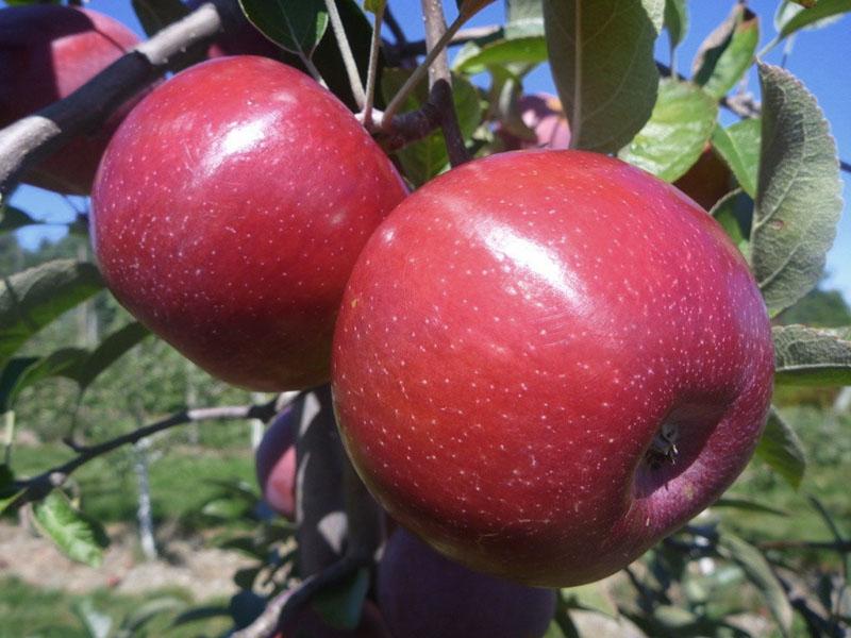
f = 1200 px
How far from the camera would you say the green leaf at [794, 190] is in inches?
Answer: 10 in
Where along the depth axis is the red apple at [549, 365], counting from the camera in inches?
Answer: 8 in
The spot at pixel [423, 371] closer than the thin twig at [99, 450]?
Answer: yes
I'd like the distance from the camera to the spot at pixel [2, 158]. In inches, please.
Answer: 8 in
Need depth of the spot at pixel [580, 422] from the camera. In inches, please.
Answer: 8 in
What's the range from the camera to the spot at pixel [535, 338] in inches?
Answer: 8 in
